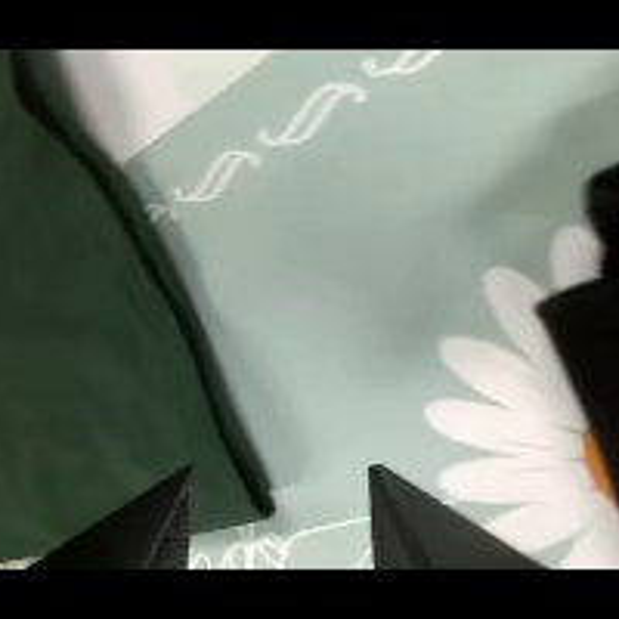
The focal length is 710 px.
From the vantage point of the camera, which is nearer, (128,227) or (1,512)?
(128,227)

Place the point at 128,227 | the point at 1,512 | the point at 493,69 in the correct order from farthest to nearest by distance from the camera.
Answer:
1. the point at 1,512
2. the point at 128,227
3. the point at 493,69

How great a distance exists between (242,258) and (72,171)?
0.238 ft

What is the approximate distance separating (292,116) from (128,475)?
160 millimetres

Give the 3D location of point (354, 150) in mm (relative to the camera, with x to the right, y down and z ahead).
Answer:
(12, -44, 198)

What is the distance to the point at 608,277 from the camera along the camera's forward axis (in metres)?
0.169

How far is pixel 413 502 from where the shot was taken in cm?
16.5

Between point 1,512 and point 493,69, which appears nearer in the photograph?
point 493,69

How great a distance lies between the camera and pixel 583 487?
0.198 m

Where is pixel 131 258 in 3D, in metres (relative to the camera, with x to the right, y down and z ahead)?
(-0.062, -0.018, 0.246)

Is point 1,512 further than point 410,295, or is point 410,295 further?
point 1,512

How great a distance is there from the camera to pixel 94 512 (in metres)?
0.300

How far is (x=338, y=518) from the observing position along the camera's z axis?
24.2cm

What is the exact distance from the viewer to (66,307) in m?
0.270

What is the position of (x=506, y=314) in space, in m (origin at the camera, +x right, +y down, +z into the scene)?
(0.052, 0.001, 0.192)

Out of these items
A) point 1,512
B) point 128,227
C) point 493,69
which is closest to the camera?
point 493,69

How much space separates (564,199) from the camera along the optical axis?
0.577 feet

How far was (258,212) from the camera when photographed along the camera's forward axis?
0.219 metres

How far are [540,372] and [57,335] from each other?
18.3 centimetres

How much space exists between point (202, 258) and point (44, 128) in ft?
0.248

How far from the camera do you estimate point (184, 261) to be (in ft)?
0.782

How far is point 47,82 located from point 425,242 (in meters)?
0.143

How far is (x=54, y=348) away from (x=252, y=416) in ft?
0.303
